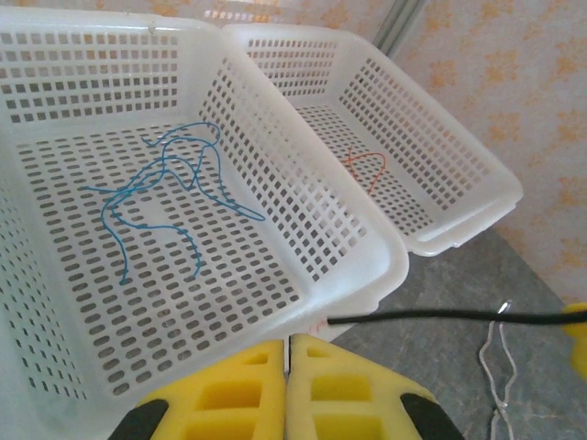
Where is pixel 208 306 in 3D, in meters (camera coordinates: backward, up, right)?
(-0.304, -0.072, -0.068)

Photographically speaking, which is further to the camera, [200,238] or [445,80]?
[445,80]

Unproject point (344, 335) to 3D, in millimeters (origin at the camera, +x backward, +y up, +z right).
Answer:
(-345, -109, 53)

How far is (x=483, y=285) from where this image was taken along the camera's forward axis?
0.465 metres

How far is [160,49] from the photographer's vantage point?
0.374 meters

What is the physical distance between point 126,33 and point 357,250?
30.1 cm

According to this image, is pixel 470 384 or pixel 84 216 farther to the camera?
pixel 470 384

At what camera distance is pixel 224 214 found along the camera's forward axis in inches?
14.54

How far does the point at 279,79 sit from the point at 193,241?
288 mm

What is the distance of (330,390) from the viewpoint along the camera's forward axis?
7.1 cm

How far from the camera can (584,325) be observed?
208 mm

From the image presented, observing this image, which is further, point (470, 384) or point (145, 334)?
point (470, 384)

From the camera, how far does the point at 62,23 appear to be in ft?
1.023

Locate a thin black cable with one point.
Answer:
[440,313]

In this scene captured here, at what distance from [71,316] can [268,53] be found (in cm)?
38.0

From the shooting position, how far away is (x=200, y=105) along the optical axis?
0.424 meters

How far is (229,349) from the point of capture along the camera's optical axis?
11.38 inches

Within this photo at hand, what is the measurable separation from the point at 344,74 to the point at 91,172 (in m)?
0.403
